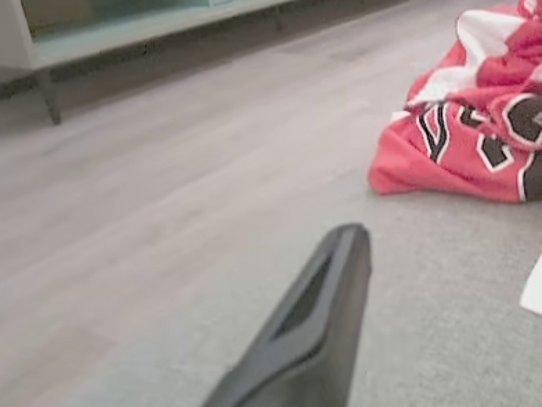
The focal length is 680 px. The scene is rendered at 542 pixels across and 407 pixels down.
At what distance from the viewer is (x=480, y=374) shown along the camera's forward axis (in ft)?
0.791

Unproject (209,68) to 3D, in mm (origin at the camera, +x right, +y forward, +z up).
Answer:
(-173, 2215, 410)

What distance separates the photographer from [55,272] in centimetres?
121.4

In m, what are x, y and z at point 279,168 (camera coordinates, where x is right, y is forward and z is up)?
(0.022, 1.441, 0.071)

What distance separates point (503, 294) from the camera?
10.82 inches

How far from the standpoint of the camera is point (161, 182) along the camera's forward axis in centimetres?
147.1

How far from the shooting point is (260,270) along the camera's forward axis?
361 millimetres

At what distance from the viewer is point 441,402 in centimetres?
23.8

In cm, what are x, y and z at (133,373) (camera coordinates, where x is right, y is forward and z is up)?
(-5.5, 31.9, -7.2)

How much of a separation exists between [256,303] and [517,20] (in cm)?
20.8

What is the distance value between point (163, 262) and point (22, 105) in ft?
3.568

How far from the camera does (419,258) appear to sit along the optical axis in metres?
0.321

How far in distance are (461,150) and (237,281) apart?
132 mm

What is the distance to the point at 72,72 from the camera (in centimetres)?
235.6

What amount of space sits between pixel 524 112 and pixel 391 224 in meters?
0.092

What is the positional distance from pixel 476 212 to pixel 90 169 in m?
1.323

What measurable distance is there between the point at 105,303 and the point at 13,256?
0.878 feet

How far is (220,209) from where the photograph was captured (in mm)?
1308
